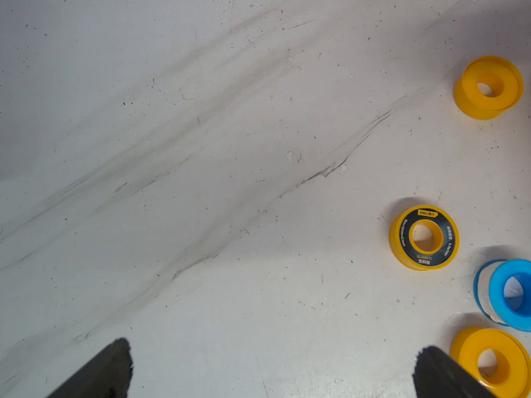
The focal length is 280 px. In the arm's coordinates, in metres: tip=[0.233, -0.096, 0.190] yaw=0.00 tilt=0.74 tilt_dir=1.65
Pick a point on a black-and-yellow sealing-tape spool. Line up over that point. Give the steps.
Black-and-yellow sealing-tape spool: at (419, 259)
Going straight down, the gripper lands at: (295, 312)
Gap right in the image ≈ 0.109 m
Gap up in the image ≈ 0.043 m
Image right, in the arm's axes = (cos(yaw), sin(yaw)) = (cos(0.00), sin(0.00)) = (1.000, 0.000)
Image up, in the arm's axes = (-sin(yaw), cos(yaw)) = (0.000, 1.000)
Move = gap right × image right + gap up × image up = 0.109 × (1.000, 0.000) + 0.043 × (0.000, 1.000) = (0.109, 0.043) m
Target = tip + move = (0.233, -0.096) + (0.109, 0.043) = (0.342, -0.053) m
Distance to move = √(0.109² + 0.043²) = 0.117 m
Lined up before the move (within 0.02 m)? 0.117 ≥ 0.02, so no
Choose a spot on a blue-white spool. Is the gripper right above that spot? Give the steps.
Blue-white spool: at (516, 295)
Going straight down, the gripper lands at: (295, 312)
Gap right in the image ≈ 0.197 m
Gap up in the image ≈ 0.014 m
Image right, in the arm's axes = (cos(yaw), sin(yaw)) = (cos(0.00), sin(0.00)) = (1.000, 0.000)
Image up, in the arm's axes = (-sin(yaw), cos(yaw)) = (0.000, 1.000)
Move = gap right × image right + gap up × image up = 0.197 × (1.000, 0.000) + 0.014 × (0.000, 1.000) = (0.197, 0.014) m
Target = tip + move = (0.233, -0.096) + (0.197, 0.014) = (0.430, -0.082) m
Distance to move = √(0.197² + 0.014²) = 0.197 m
Lined up (within 0.02 m)? 0.197 ≥ 0.02, so no
